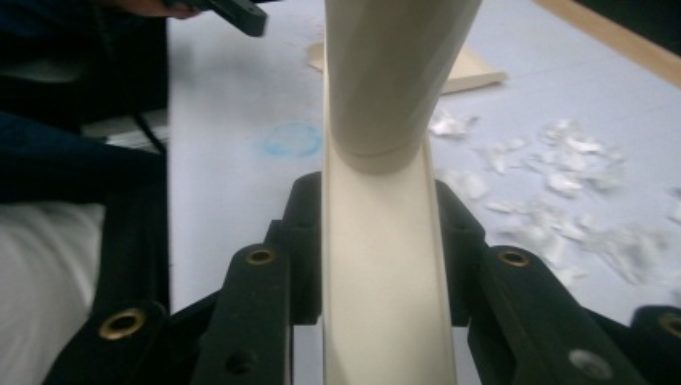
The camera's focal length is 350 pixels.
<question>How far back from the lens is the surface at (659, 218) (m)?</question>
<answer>about 0.250 metres</answer>
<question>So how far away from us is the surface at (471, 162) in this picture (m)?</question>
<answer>about 0.287 metres</answer>
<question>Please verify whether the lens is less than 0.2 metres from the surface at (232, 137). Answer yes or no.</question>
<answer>no</answer>
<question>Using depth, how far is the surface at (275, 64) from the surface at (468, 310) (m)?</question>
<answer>about 0.364 metres</answer>
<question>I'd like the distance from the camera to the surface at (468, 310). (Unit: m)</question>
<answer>about 0.079 metres</answer>
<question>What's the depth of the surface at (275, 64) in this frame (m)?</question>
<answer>about 0.386 metres</answer>
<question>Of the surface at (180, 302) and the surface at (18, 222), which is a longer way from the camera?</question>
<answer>the surface at (18, 222)</answer>
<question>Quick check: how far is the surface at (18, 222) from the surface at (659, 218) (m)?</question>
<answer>about 0.488 metres</answer>
